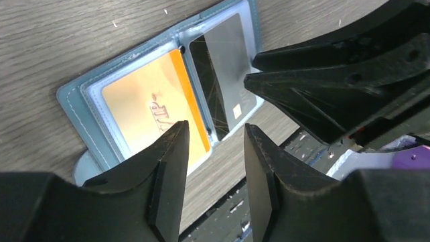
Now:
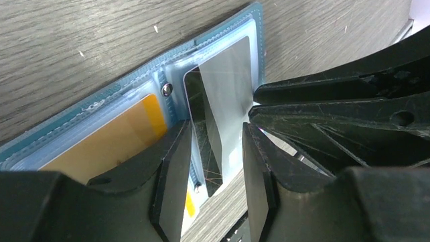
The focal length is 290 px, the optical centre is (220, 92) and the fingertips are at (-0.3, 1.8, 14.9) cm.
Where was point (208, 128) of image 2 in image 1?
[213, 83]
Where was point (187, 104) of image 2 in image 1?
[191, 68]
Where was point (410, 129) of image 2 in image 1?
[358, 86]
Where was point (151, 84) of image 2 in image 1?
[173, 43]
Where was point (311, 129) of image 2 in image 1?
[291, 93]
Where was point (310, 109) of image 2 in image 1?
[287, 75]
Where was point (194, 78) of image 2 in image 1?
[196, 46]
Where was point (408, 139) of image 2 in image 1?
[362, 97]
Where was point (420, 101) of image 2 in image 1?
[368, 65]
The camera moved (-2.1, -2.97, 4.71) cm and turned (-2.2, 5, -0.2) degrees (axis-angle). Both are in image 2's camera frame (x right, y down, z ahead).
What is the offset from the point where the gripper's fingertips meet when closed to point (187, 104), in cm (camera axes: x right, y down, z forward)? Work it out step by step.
In image 1: (191, 68)
Lens distortion: small
With the camera's turn undone = (191, 68) rotated by (2.2, -5, 0.2) degrees = (165, 56)
Shift in y = 56 - 104 = -48 px
Pixels from centre = 56 - 92 = -36 px
Depth = (focal length * move down - pixels from centre * move ahead) / shift = (290 * (-2.97) - (-36) * 4.71) / (-48) = (-861.3 - (-169.56)) / (-48) = -691.74 / (-48) = 14.4 cm
Right of the camera = (x - centre x) * depth / focal length = (187 - 220) * 14.4 / 290 = -1.6 cm
Down from the camera = (y - centre y) * depth / focal length = (104 - 92) * 14.4 / 290 = 0.6 cm
Offset = (right, down, depth) - fingertips = (-1.6, 0.6, 14.4) - (-0.3, 1.8, 14.9) = (-1.3, -1.2, -0.5) cm
Would closing now pinch that exact spot? maybe
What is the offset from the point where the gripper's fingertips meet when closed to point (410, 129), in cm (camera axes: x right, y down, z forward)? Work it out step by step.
In image 1: (358, 86)
Lens distortion: small
With the camera's turn undone = (358, 86) rotated by (2.2, -5, 0.2) degrees = (328, 76)
Shift in x = 328 - 410 = -82 px
Pixels from centre = 328 - 220 = 108 px
Depth = (focal length * move right - pixels from centre * move ahead) / shift = (290 * (-2.1) - 108 * 4.71) / (-82) = (-609 - 508.68) / (-82) = -1117.68 / (-82) = 13.6 cm
Right of the camera = (x - centre x) * depth / focal length = (410 - 220) * 13.6 / 290 = 8.9 cm
Down from the camera = (y - centre y) * depth / focal length = (129 - 92) * 13.6 / 290 = 1.7 cm
Offset = (right, down, depth) - fingertips = (8.9, 1.7, 13.6) - (-0.3, 1.8, 14.9) = (9.2, -0.1, -1.3) cm
Would closing now pinch that exact spot? no
